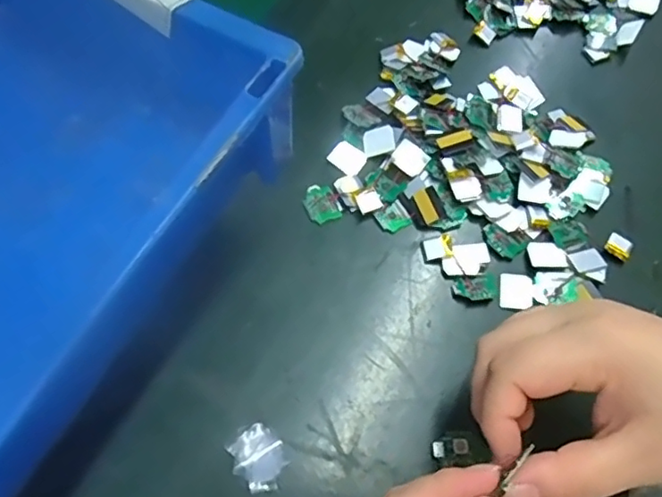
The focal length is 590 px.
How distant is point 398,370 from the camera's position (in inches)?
12.80

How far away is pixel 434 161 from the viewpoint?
0.372 m

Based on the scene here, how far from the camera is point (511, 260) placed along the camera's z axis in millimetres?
357

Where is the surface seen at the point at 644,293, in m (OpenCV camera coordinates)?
(0.190, 0.027, 0.354)

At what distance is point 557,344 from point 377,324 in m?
0.126

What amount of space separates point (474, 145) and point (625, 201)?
10.5cm

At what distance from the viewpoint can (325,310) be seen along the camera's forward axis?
0.339 meters

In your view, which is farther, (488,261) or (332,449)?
(488,261)

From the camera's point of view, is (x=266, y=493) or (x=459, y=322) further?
(x=459, y=322)

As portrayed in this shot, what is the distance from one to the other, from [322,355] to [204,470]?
0.280 feet

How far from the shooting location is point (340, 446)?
0.306m

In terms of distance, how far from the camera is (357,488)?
29.6 cm

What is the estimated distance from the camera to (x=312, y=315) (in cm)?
33.7

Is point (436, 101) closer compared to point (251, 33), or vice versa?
point (251, 33)

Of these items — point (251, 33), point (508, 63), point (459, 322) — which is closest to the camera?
point (251, 33)

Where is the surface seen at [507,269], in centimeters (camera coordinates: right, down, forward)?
(10.7, 1.3, 35.4)

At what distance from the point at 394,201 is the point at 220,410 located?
0.162 meters

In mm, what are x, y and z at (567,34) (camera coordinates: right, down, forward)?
(180, -163, 444)

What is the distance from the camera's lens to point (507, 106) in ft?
1.309

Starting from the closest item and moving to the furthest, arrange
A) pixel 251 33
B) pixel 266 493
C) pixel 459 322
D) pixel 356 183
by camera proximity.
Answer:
pixel 251 33
pixel 266 493
pixel 459 322
pixel 356 183

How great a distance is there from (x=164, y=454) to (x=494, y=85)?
0.317 metres

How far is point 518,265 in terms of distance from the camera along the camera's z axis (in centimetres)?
35.4

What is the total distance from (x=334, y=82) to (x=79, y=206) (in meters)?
0.207
